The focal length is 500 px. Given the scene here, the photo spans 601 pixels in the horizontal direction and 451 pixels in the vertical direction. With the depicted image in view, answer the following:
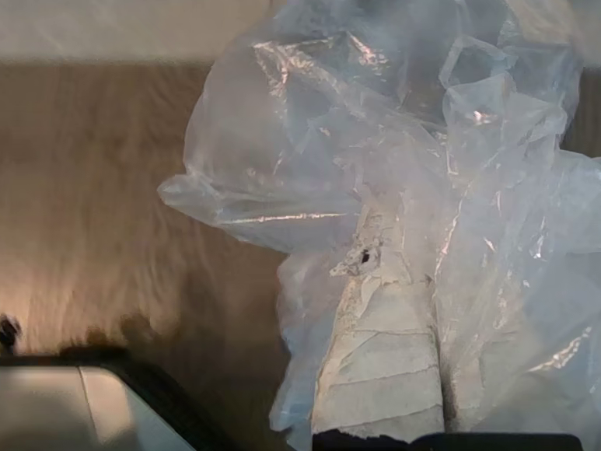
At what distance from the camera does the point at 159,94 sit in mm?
750

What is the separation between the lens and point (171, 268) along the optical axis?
2.306ft

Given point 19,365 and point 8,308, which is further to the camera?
point 8,308

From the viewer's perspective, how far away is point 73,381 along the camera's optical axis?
0.446 metres

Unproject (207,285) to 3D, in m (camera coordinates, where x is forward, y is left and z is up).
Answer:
(0.692, 0.121, -0.080)

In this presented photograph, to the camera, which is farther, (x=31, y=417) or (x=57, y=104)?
(x=57, y=104)

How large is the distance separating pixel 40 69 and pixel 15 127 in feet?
0.299

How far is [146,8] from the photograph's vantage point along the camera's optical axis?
2.551 ft

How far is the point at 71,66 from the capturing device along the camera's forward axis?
775mm

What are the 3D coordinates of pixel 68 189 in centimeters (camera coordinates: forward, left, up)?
(74.2, 31.5, 5.0)

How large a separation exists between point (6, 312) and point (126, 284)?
16.2 cm

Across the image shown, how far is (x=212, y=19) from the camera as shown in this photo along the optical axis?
0.761m

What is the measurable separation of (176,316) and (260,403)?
15.9 cm

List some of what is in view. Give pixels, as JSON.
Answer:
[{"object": "trash bag", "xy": [467, 199]}]

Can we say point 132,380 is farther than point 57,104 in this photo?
No

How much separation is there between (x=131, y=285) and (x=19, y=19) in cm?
43.8

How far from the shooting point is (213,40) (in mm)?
753

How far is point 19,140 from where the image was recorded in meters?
0.765
